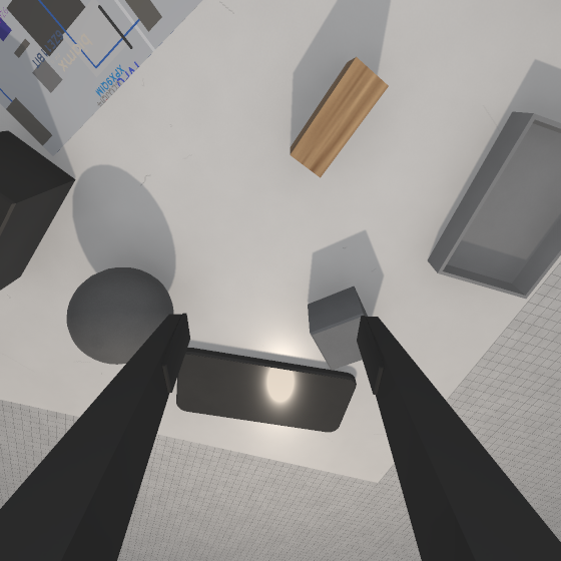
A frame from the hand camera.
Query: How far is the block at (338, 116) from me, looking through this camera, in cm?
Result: About 17.0 centimetres.
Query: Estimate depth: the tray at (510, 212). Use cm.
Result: It's about 21.9 centimetres away.
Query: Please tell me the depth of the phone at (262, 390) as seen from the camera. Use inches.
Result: 11.8 inches, roughly.
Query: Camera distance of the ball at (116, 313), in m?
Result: It's 0.200 metres away.
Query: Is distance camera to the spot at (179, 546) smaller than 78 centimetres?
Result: No.
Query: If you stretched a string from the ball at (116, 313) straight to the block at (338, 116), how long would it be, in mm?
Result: Somewhere around 168 millimetres.
